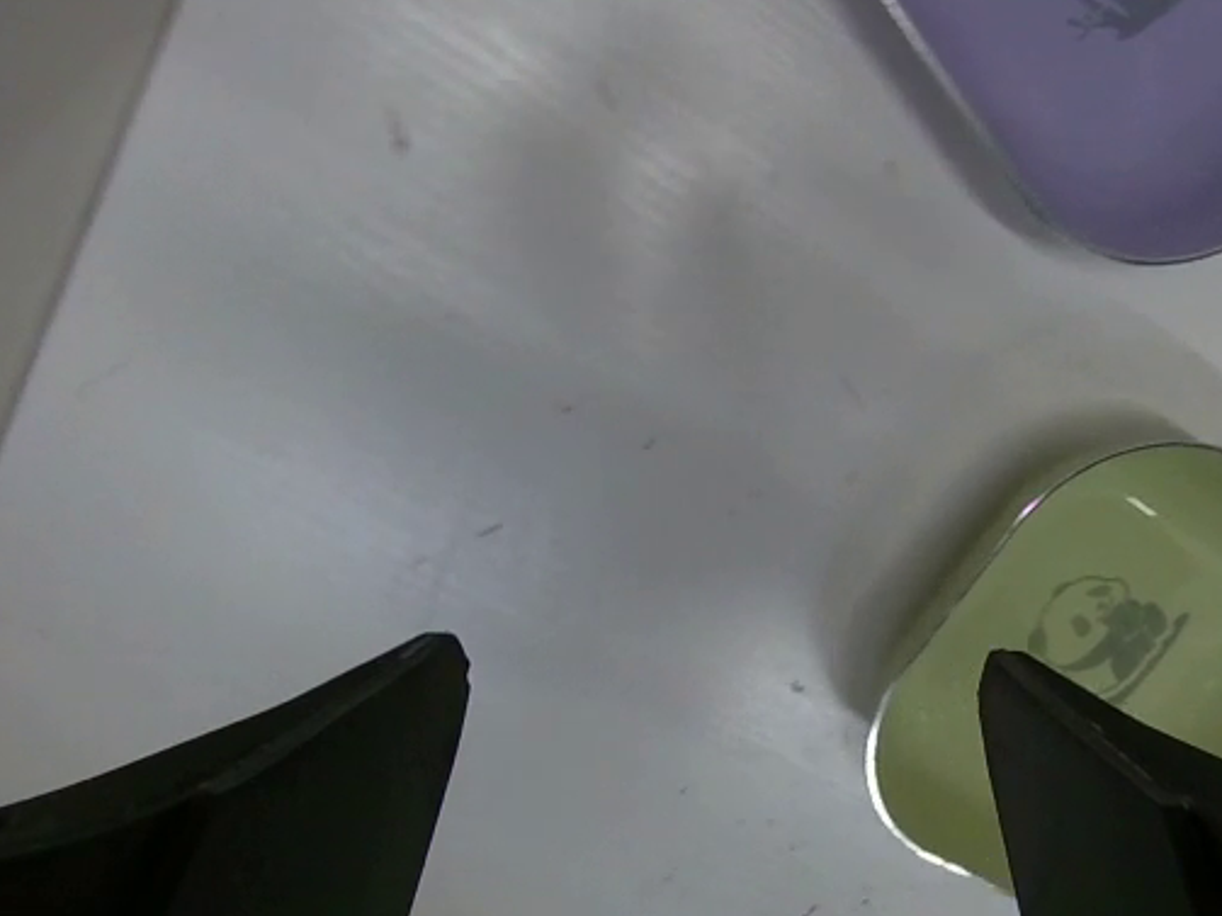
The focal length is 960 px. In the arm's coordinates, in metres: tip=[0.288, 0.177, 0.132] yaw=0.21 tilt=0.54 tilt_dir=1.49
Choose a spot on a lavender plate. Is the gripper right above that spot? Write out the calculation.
Lavender plate: at (1162, 103)
Where the gripper would land: (663, 464)
Error right in the image ≈ 0.129 m
Error up in the image ≈ 0.091 m
Image right, in the arm's axes = (cos(yaw), sin(yaw)) = (cos(0.21), sin(0.21)) = (0.978, 0.208)
Image up, in the arm's axes = (-sin(yaw), cos(yaw)) = (-0.208, 0.978)
Move = error right · image right + error up · image up = 0.129 · (0.978, 0.208) + 0.091 · (-0.208, 0.978) = (0.107, 0.116) m
Target = tip + move = (0.288, 0.177) + (0.107, 0.116) = (0.395, 0.293) m
Distance to move = √(0.107² + 0.116²) = 0.158 m
Lined up (within 0.02 m)? 0.158 ≥ 0.02, so no
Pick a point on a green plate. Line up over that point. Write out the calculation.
Green plate: at (1162, 577)
Where the gripper would land: (663, 464)
Error right in the image ≈ 0.155 m
Error up in the image ≈ -0.042 m
Image right, in the arm's axes = (cos(yaw), sin(yaw)) = (cos(0.21), sin(0.21)) = (0.978, 0.208)
Image up, in the arm's axes = (-sin(yaw), cos(yaw)) = (-0.208, 0.978)
Move = error right · image right + error up · image up = 0.155 · (0.978, 0.208) + (-0.042) · (-0.208, 0.978) = (0.160, -0.009) m
Target = tip + move = (0.288, 0.177) + (0.160, -0.009) = (0.448, 0.168) m
Distance to move = √(0.160² + (-0.009)²) = 0.160 m
Lined up already (within 0.02 m)? 0.160 ≥ 0.02, so no
